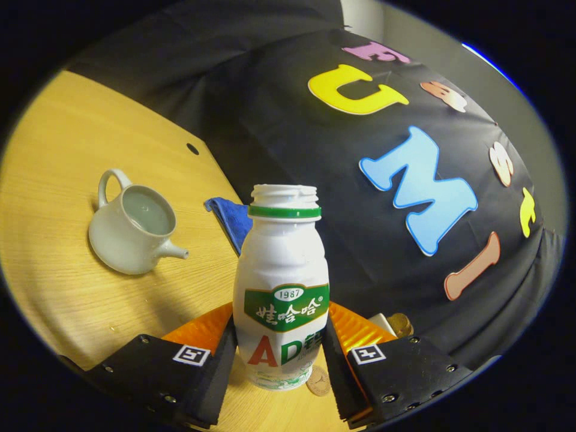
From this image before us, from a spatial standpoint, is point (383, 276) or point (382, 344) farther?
point (383, 276)

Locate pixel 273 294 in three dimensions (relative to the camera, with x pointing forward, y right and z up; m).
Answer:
(0.081, -0.006, -0.041)

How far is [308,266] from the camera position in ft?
0.29

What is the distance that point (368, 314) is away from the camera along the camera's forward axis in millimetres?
492

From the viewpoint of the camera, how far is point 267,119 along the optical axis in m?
0.56

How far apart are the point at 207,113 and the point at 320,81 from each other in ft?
1.41

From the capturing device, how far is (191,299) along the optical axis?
20.3 cm

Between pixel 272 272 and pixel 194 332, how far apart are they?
6.4 cm

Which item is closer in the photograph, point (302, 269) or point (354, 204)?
point (302, 269)

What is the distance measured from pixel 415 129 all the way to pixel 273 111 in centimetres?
47.3

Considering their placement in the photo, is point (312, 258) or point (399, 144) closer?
point (312, 258)

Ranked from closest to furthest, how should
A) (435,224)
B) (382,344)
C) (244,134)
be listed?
(382,344), (435,224), (244,134)

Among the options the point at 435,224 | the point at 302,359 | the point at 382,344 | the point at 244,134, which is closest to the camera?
the point at 382,344

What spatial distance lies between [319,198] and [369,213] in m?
0.14

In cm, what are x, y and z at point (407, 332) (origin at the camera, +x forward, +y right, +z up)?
(32.5, 30.6, -32.5)

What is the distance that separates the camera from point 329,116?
1.689ft

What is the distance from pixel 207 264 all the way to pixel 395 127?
2.119 feet

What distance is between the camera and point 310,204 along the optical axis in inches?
3.71

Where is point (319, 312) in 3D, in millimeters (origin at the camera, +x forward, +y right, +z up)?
(92, 18, -59)

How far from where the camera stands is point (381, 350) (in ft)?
0.19

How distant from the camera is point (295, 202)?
0.299ft

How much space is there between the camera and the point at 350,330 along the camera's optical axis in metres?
0.09

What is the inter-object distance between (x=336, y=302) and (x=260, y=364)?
19.47 inches
